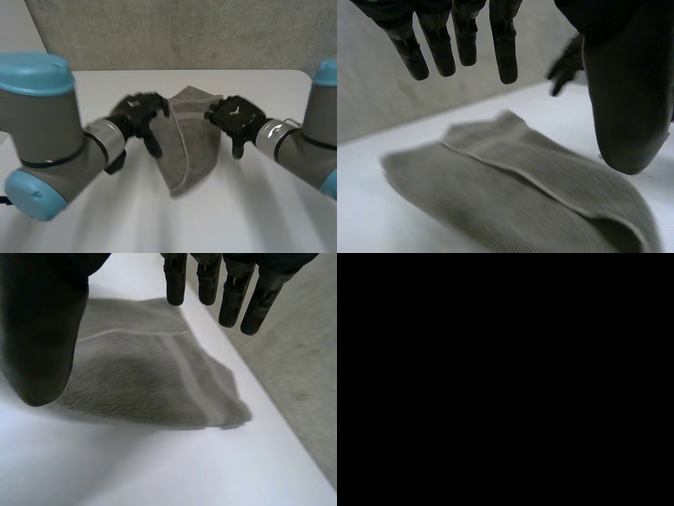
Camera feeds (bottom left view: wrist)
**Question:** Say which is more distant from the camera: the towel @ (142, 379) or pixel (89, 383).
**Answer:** the towel @ (142, 379)

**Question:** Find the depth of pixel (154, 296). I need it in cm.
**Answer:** 54 centimeters

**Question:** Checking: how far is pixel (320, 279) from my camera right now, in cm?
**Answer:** 53 centimeters

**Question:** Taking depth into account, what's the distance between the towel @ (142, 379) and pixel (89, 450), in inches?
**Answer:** 5 inches

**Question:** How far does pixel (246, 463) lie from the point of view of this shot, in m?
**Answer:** 0.35 meters

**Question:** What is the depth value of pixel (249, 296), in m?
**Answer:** 0.65 meters

